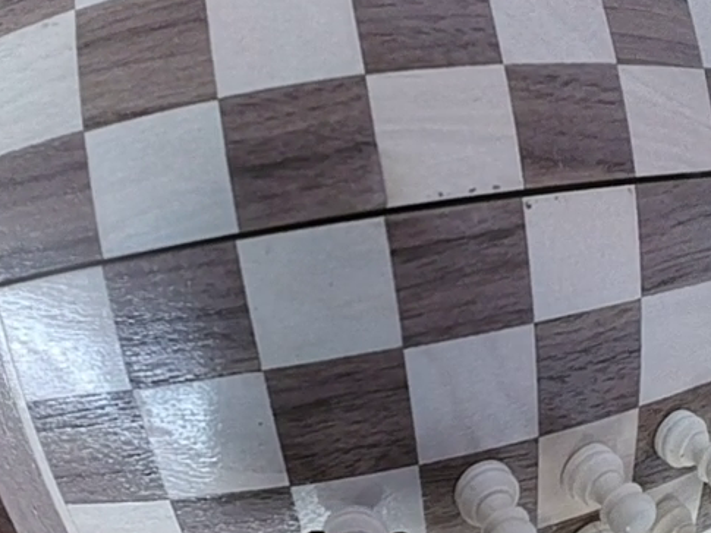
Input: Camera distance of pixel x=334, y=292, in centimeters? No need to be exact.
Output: 10
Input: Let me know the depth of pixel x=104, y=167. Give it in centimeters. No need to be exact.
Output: 10
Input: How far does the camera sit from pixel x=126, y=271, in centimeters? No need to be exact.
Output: 10
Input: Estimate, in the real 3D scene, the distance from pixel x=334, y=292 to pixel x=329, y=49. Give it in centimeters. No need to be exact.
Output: 5
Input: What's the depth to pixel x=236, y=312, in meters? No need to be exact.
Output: 0.10
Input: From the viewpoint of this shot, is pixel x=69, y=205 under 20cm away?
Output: yes
